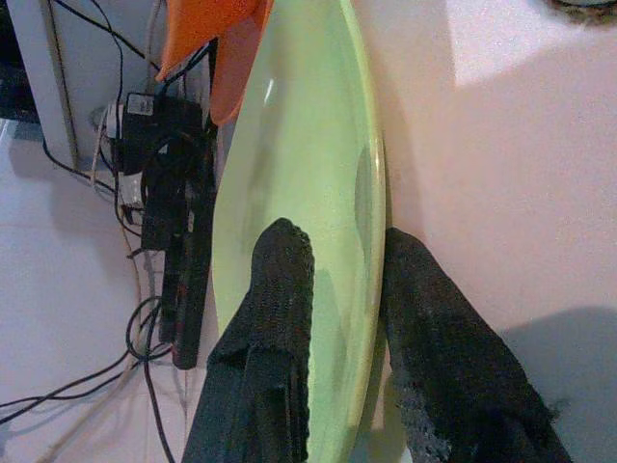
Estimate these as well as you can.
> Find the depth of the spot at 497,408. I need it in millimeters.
60
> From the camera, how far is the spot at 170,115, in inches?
20.3
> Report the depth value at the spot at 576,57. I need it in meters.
0.067
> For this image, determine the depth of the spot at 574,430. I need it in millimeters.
65
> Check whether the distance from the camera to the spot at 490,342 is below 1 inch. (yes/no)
no
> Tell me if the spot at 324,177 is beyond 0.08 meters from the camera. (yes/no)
yes
